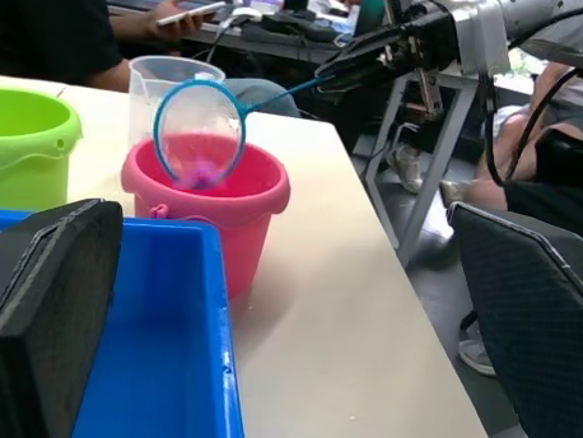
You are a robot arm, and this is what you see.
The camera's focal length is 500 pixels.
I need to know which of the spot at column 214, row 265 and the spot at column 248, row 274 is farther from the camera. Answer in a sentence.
Of the spot at column 214, row 265 and the spot at column 248, row 274, the more remote from the camera is the spot at column 248, row 274.
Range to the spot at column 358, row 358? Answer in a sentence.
Along the camera's viewing axis, the spot at column 358, row 358 is 34.7 cm out.
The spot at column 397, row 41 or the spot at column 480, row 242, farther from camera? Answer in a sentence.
As for the spot at column 397, row 41 and the spot at column 480, row 242, the farther away is the spot at column 397, row 41.
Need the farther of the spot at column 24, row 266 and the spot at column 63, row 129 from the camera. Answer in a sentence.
From the camera's viewpoint, the farther of the spot at column 24, row 266 and the spot at column 63, row 129 is the spot at column 63, row 129.
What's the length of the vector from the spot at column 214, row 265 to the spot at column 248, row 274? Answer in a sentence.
Taking depth into account, the spot at column 214, row 265 and the spot at column 248, row 274 are 10.1 cm apart.
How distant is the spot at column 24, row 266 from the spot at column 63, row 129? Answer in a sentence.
The distance from the spot at column 63, row 129 to the spot at column 24, row 266 is 30.7 cm.
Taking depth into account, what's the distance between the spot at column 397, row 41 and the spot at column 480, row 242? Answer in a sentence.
distance from the spot at column 397, row 41 to the spot at column 480, row 242 is roughly 30.6 cm
